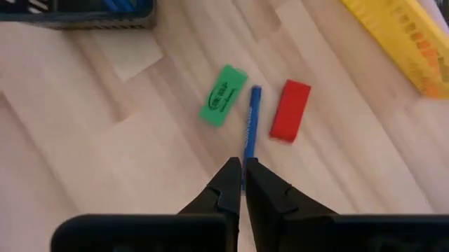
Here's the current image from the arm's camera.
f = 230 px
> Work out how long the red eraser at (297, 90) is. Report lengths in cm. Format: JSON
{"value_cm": 4.8}
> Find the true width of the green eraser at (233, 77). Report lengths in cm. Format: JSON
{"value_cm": 2.0}
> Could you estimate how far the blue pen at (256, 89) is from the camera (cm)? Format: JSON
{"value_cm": 18.5}
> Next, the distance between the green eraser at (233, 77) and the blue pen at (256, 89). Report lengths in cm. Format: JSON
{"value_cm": 2.1}
